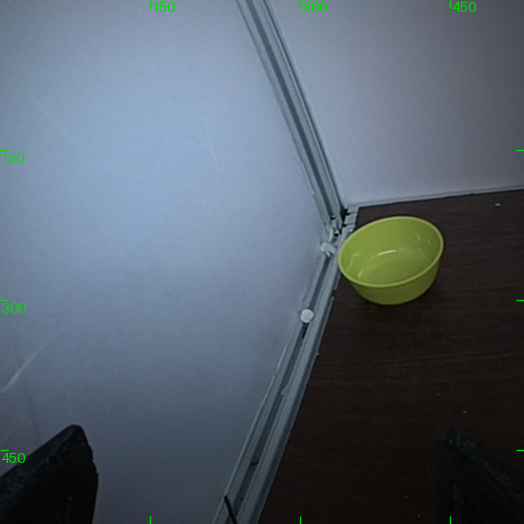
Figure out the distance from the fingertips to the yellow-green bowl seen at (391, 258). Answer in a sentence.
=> The gap from the gripper tips to the yellow-green bowl seen at (391, 258) is around 394 mm.
